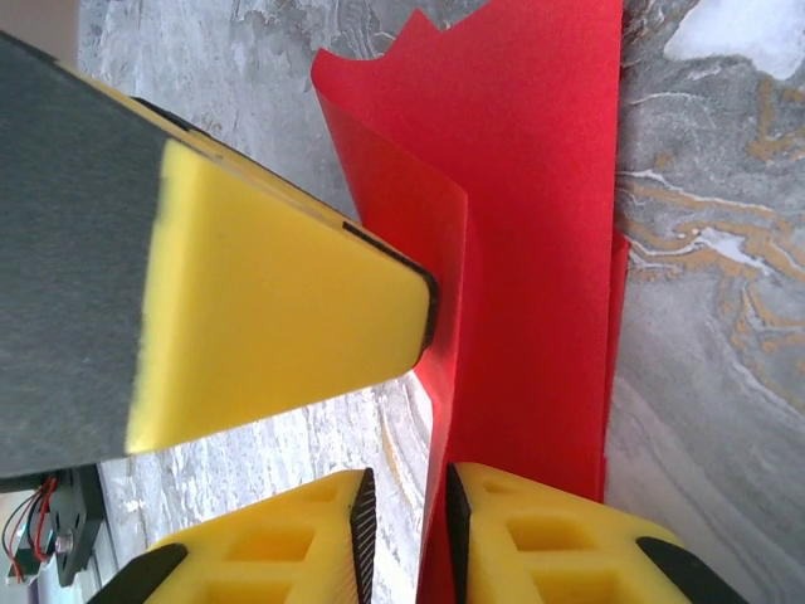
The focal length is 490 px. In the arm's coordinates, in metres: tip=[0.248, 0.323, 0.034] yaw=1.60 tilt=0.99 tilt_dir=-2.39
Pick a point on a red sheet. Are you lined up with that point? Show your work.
Red sheet: pixel (473, 135)
Where the gripper would land if it went straight down: (449, 482)
Gap right in the image ≈ 0.010 m
Gap up in the image ≈ 0.075 m
Image right, in the arm's axes = (cos(yaw), sin(yaw)) = (cos(1.60), sin(1.60)) = (-0.029, 1.000)
Image up, in the arm's axes = (-sin(yaw), cos(yaw)) = (-1.000, -0.029)
Move = gap right * image right + gap up * image up = 0.010 * (-0.029, 1.000) + 0.075 * (-1.000, -0.029) = (-0.075, 0.008) m
New position = tip + move = (0.248, 0.323) + (-0.075, 0.008) = (0.173, 0.331) m
Length of the move = sqrt((-0.075)^2 + 0.008^2) = 0.075 m
Lined up (within 0.02 m)? 0.075 >= 0.02, so no
